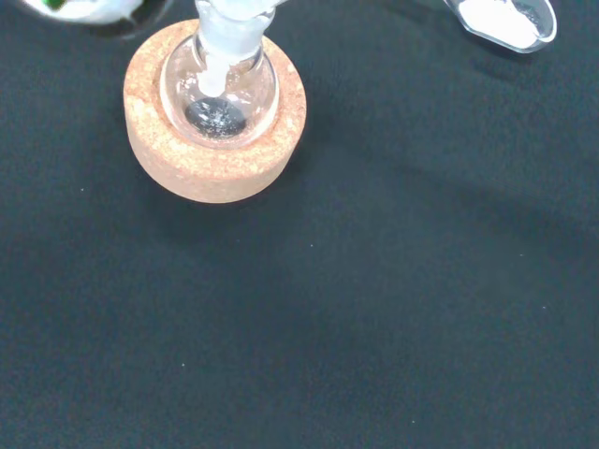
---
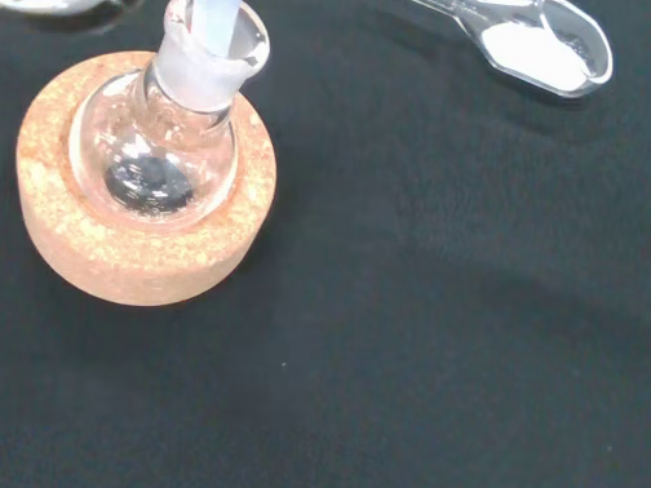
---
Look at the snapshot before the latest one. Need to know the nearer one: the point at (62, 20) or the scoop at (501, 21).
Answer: the point at (62, 20)
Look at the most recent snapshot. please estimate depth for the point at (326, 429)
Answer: 25.7 cm
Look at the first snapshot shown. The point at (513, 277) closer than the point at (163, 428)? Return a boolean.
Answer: false
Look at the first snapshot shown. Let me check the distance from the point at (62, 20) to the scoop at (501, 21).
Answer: 23.3 cm
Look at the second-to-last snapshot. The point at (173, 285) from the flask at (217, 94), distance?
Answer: 8.4 cm
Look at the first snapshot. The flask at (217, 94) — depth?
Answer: 22.9 cm
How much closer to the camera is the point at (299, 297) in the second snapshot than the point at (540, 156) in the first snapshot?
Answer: 4.5 cm
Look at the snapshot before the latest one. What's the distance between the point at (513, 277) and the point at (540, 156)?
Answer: 7.3 cm
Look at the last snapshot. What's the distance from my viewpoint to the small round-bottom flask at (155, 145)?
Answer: 22.1 cm
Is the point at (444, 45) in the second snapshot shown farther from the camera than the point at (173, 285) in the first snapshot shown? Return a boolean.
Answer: true
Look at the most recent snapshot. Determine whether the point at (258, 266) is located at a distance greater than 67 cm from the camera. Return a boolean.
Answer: false
